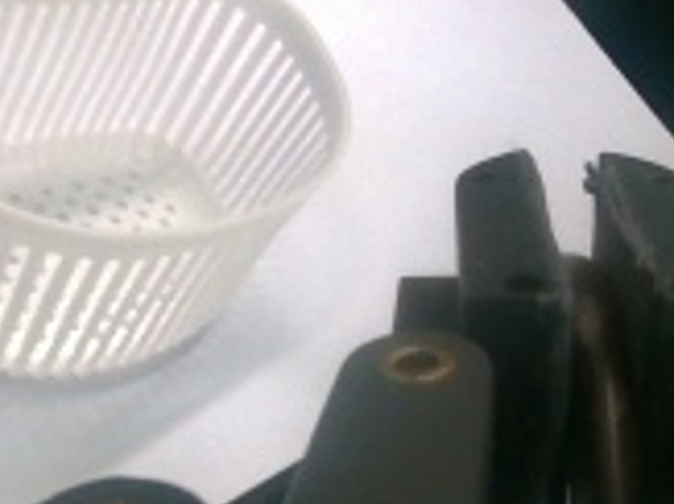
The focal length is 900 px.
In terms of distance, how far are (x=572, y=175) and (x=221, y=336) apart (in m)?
0.263

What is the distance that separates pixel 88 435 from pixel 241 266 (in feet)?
0.240

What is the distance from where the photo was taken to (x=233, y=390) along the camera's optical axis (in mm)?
335

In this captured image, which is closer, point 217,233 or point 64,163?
point 217,233

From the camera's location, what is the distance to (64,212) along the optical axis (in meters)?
0.344

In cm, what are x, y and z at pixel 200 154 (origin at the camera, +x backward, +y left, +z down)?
(-36.9, 5.1, -3.7)

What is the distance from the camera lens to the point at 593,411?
0.088 meters

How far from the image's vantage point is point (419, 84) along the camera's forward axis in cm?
49.8

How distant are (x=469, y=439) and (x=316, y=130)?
251mm

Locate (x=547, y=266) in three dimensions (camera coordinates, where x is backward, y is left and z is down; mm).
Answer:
(-92, -22, 1)

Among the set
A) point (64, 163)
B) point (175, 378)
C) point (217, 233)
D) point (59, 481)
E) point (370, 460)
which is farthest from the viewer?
point (64, 163)

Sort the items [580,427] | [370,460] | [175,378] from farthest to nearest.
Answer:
[175,378]
[580,427]
[370,460]

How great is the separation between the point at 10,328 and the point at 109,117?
4.20 inches

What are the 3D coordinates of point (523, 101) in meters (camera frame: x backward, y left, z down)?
(-0.538, -0.113, -0.091)

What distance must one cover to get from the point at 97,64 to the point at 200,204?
0.071 metres

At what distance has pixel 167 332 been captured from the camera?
0.306 meters

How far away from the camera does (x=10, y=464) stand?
0.940 feet

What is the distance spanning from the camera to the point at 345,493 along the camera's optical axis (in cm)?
6.6

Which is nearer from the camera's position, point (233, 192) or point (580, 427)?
point (580, 427)

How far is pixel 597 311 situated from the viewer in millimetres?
97

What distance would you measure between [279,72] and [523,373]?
256 millimetres

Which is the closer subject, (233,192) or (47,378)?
(47,378)

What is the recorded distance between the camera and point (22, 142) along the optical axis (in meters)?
0.339
